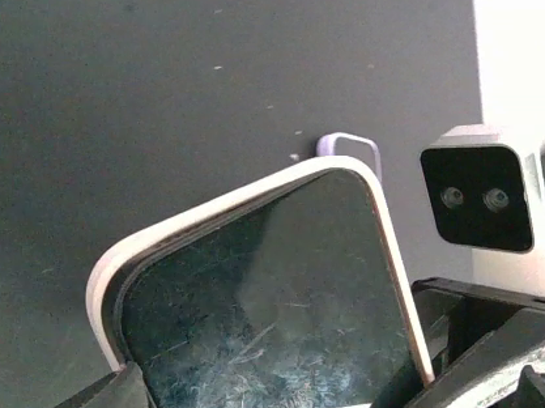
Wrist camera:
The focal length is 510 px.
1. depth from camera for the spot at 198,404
106 mm from the camera.
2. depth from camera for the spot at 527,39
769 mm from the camera.
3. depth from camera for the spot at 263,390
116 mm from the camera.
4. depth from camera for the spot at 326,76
375 mm from the camera.
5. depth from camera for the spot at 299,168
121 mm from the camera.
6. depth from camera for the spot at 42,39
207 mm from the camera.
